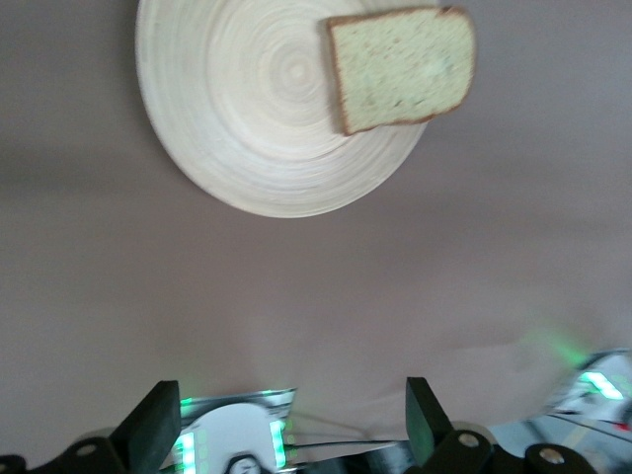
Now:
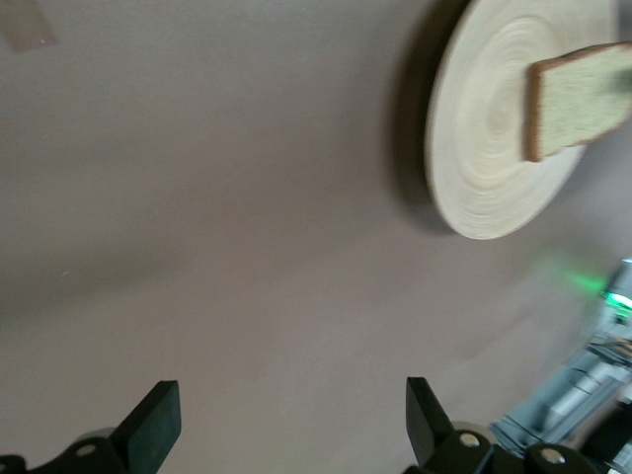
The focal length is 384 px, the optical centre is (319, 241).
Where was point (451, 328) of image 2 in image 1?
[456, 311]
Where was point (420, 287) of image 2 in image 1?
[451, 256]
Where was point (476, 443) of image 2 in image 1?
on the gripper
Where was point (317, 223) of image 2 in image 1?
[413, 155]
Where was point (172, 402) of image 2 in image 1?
on the gripper
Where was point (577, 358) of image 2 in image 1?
[534, 424]
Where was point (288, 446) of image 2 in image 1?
[303, 331]
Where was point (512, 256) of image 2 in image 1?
[524, 277]
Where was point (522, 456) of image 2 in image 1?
on the gripper
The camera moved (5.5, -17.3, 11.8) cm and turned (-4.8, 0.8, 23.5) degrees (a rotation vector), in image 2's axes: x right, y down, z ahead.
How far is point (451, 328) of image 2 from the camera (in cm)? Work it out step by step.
In image 1: (456, 311)
Lens distortion: small
Corrected for the turn = (456, 311) rotated by (4.8, -0.8, -23.5) degrees = (459, 220)
Disparity in y = 220 - 328 = -108 px
Pixels from centre = 220 - 241 = -21 px
Depth = (focal length * move down - pixels from centre * move ahead) / disparity = (384 * (-17.3) - (-21) * 11.8) / (-108) = (-6643.2 - (-247.8)) / (-108) = -6395.4 / (-108) = 59.2 cm
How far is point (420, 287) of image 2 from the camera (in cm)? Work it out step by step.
In image 1: (451, 256)
Lens distortion: small
Corrected for the turn = (451, 256) rotated by (4.8, -0.8, -23.5) degrees = (434, 172)
Disparity in y = 172 - 287 = -115 px
Pixels from centre = 172 - 241 = -69 px
Depth = (focal length * move down - pixels from centre * move ahead) / disparity = (384 * (-17.3) - (-69) * 11.8) / (-115) = (-6643.2 - (-814.2)) / (-115) = -5829 / (-115) = 50.7 cm
